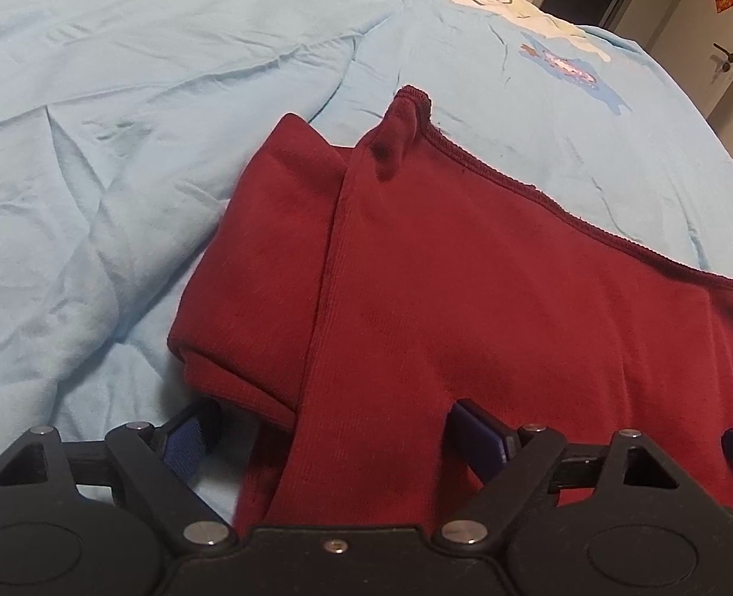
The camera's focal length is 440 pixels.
Looking through the camera, the light blue bed cover at 36,129 is about 17.8 centimeters away.
The range from the camera to the dark red knit garment at 478,277 is 21.2 centimeters.
The distance between the lens and point 14,79 is 20.2 centimeters.
The extra depth of point 491,29 over point 328,296 is 53.4 centimeters.
Point 295,0 appears at a camera distance of 44.8 centimeters.
From the viewpoint of this photo, point 116,56 is 25.3 centimeters away.
Taking depth into account, the dark red knit garment at 478,277 and the light blue bed cover at 36,129 are 25.1 centimeters apart.
Measured from the camera, point 115,376 is 13.8 centimeters away.
